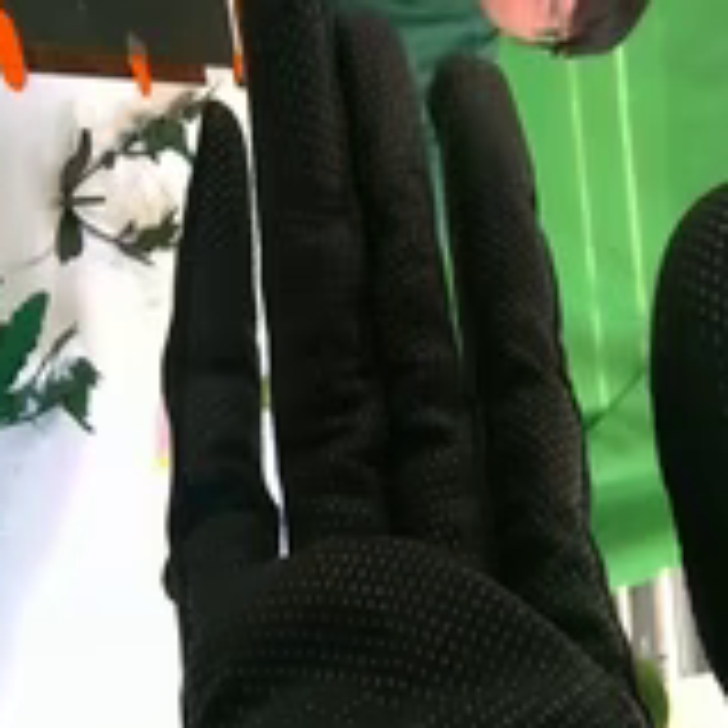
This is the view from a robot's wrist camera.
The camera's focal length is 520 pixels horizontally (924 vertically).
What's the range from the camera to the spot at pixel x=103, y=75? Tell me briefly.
Somewhere near 0.254 m.
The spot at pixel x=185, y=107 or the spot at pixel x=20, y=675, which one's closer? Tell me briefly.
The spot at pixel x=20, y=675 sits closer.
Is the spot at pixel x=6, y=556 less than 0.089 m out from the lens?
nope
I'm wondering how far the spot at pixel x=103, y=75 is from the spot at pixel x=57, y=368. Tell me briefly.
Just about 0.091 m.
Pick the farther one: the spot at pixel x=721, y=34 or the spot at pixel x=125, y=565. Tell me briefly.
The spot at pixel x=721, y=34 is further.
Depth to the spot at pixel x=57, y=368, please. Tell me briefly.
Estimated at 0.211 m.
